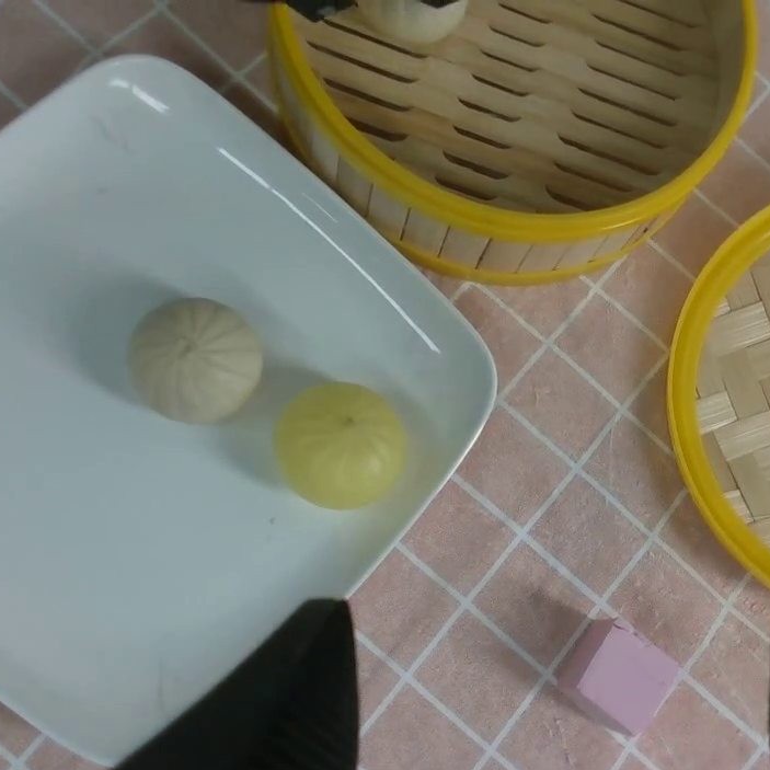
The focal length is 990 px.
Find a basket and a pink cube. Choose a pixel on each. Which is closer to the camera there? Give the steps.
Basket: at (516, 140), depth ≈ 47.1 cm
Pink cube: at (618, 675), depth ≈ 41.5 cm
Depths: 41.5 < 47.1
Answer: pink cube
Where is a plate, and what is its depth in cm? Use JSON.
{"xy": [83, 535], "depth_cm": 41.1}
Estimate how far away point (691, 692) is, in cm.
45.6
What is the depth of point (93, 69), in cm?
43.8
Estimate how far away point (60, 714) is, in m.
0.39
